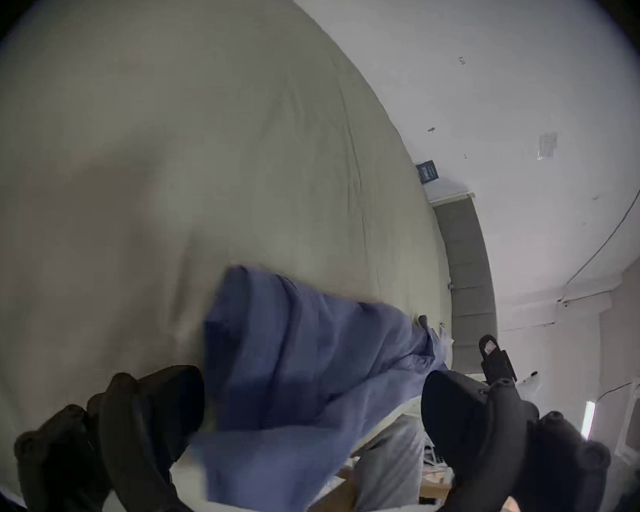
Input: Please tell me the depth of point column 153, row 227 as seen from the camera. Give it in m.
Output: approx. 0.087 m
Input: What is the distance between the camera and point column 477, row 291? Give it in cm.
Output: approx. 101.8 cm
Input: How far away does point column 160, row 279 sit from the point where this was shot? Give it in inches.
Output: approx. 3.4 in
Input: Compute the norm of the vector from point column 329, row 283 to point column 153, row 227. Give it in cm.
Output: approx. 14.4 cm
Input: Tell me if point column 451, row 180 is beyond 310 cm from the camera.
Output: no
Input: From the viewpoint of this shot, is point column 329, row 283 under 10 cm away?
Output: no
